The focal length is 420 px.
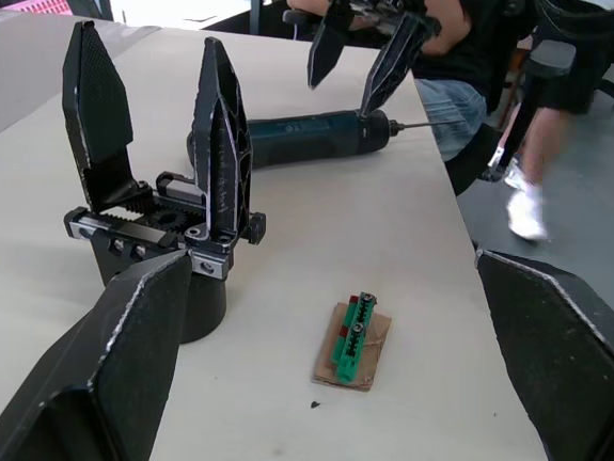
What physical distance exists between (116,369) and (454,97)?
3.275ft

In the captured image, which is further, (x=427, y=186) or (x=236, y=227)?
(x=427, y=186)

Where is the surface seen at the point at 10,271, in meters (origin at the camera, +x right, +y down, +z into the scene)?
(-0.172, 0.024, 0.240)

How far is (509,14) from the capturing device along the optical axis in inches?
36.33

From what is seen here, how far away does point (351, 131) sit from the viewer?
1.170ft

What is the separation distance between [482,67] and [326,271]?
0.889 meters

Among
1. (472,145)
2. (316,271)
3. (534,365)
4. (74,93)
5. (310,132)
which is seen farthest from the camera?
(472,145)

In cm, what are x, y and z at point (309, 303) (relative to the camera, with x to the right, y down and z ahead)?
(0.1, 4.1, 23.9)

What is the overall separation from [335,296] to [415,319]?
47 millimetres

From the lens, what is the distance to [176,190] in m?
0.200

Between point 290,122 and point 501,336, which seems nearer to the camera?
point 501,336

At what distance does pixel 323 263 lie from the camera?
0.872ft

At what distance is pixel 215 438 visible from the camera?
0.572 feet

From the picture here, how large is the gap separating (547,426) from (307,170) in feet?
0.987

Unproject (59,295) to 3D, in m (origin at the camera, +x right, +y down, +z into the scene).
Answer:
(-0.137, 0.036, 0.229)

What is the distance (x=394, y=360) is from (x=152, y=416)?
15.9cm

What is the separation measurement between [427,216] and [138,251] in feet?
0.712

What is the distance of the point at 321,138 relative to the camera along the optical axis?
0.352m

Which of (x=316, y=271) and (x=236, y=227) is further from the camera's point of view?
(x=316, y=271)

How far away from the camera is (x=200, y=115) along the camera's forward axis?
14.6cm

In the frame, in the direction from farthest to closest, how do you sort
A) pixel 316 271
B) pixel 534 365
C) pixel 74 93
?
pixel 316 271
pixel 74 93
pixel 534 365

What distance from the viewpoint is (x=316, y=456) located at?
0.563ft

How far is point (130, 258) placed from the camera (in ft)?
0.557
